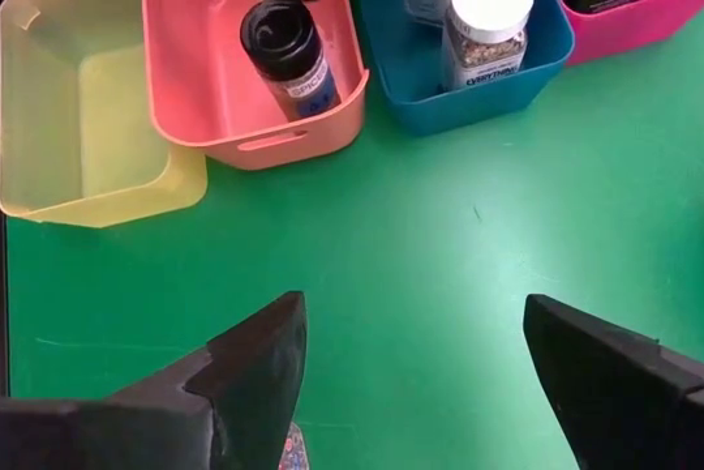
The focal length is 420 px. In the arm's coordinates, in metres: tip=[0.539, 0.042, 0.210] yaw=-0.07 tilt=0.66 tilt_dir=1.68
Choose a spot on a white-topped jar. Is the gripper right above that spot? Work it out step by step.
White-topped jar: pixel (484, 30)
Spot straight below the gripper: (430, 344)
Gap right in the picture: about 0.037 m
Gap up in the picture: about 0.165 m
Picture right, in the arm's axes = (cos(yaw), sin(yaw)) = (cos(-0.07), sin(-0.07)) = (0.998, -0.070)
Picture up, in the arm's axes = (-sin(yaw), cos(yaw)) = (0.070, 0.998)
Move = gap right * picture right + gap up * picture up = 0.037 * (0.998, -0.070) + 0.165 * (0.070, 0.998) = (0.048, 0.162) m
Target = tip + move = (0.539, 0.042) + (0.048, 0.162) = (0.587, 0.204) m
Length of the move = sqrt(0.048^2 + 0.162^2) = 0.169 m
Lined up (within 0.02 m)? 0.169 >= 0.02, so no
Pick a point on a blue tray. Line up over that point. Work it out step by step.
Blue tray: pixel (432, 111)
Spot straight below the gripper: (430, 344)
Gap right in the picture: about 0.006 m
Gap up in the picture: about 0.154 m
Picture right, in the arm's axes = (cos(yaw), sin(yaw)) = (cos(-0.07), sin(-0.07)) = (0.998, -0.070)
Picture up, in the arm's axes = (-sin(yaw), cos(yaw)) = (0.070, 0.998)
Move = gap right * picture right + gap up * picture up = 0.006 * (0.998, -0.070) + 0.154 * (0.070, 0.998) = (0.017, 0.153) m
Target = tip + move = (0.539, 0.042) + (0.017, 0.153) = (0.556, 0.195) m
Length of the move = sqrt(0.017^2 + 0.153^2) = 0.154 m
Lined up before moving (within 0.02 m)? 0.154 >= 0.02, so no
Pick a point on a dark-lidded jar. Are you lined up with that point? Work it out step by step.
Dark-lidded jar: pixel (278, 31)
Spot straight below the gripper: (430, 344)
Gap right in the picture: about -0.080 m
Gap up in the picture: about 0.169 m
Picture right, in the arm's axes = (cos(yaw), sin(yaw)) = (cos(-0.07), sin(-0.07)) = (0.998, -0.070)
Picture up, in the arm's axes = (-sin(yaw), cos(yaw)) = (0.070, 0.998)
Move = gap right * picture right + gap up * picture up = -0.080 * (0.998, -0.070) + 0.169 * (0.070, 0.998) = (-0.068, 0.174) m
Target = tip + move = (0.539, 0.042) + (-0.068, 0.174) = (0.471, 0.216) m
Length of the move = sqrt((-0.068)^2 + 0.174^2) = 0.187 m
Lined up (within 0.02 m)? 0.187 >= 0.02, so no
